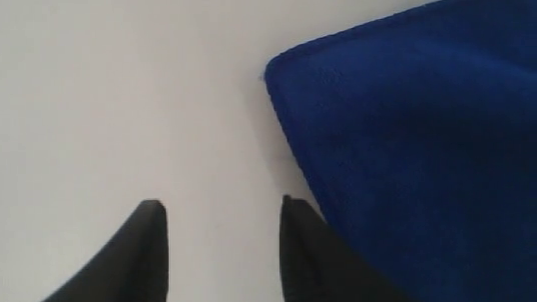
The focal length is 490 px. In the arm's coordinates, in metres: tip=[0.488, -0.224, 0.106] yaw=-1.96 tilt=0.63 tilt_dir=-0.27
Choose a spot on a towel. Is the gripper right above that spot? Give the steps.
Towel: at (426, 136)
Going straight down, the gripper lands at: (236, 236)
Offset right in the image ~ 0.076 m
Offset up in the image ~ 0.040 m
Image right, in the arm's axes = (cos(yaw), sin(yaw)) = (cos(-1.96), sin(-1.96)) = (-0.379, -0.925)
Image up, in the arm's axes = (-sin(yaw), cos(yaw)) = (0.925, -0.379)
Move = offset right * image right + offset up * image up = 0.076 * (-0.379, -0.925) + 0.040 * (0.925, -0.379) = (0.008, -0.085) m
New position = tip + move = (0.488, -0.224) + (0.008, -0.085) = (0.496, -0.309) m
Distance to move = sqrt(0.008**2 + (-0.085)**2) = 0.085 m
Lined up (within 0.02 m)? 0.085 >= 0.02, so no
